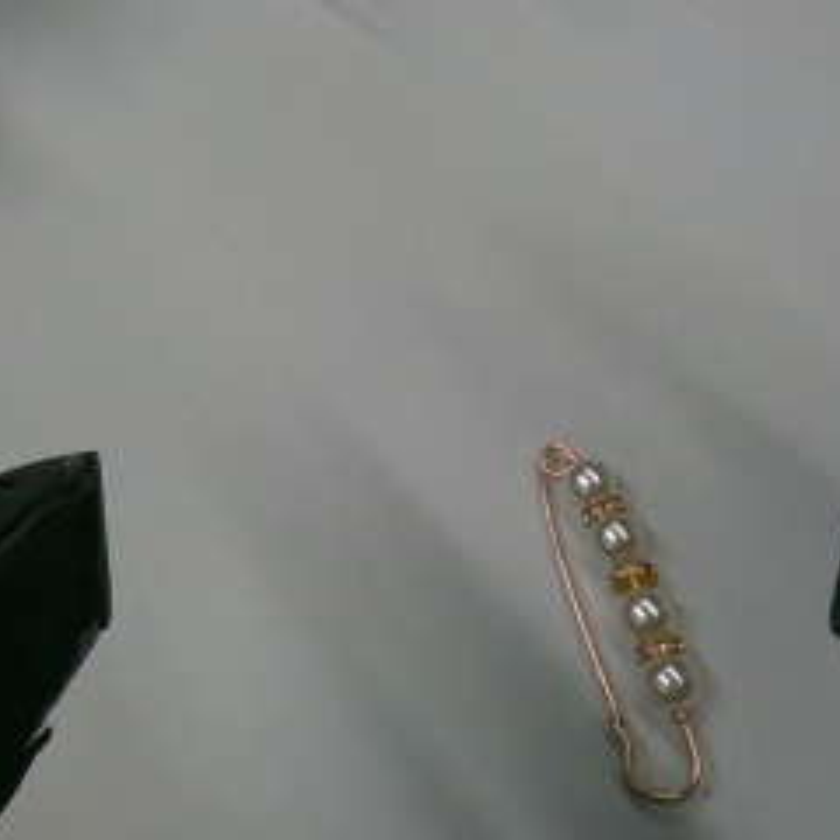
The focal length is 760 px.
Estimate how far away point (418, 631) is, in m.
0.167
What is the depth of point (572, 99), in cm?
22.7
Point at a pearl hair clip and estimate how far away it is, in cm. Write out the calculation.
Pixel: (673, 684)
Edge pixels: (582, 633), (665, 605)
Size in pixels = sqrt((665 - 582)^2 + (633 - 605)^2) = 88 px
Physical size: about 1.8 cm
Distance = focal length * physical size / size in pixels = 760 * 1.8 / 88 = 15.5 cm
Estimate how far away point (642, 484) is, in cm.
17.1
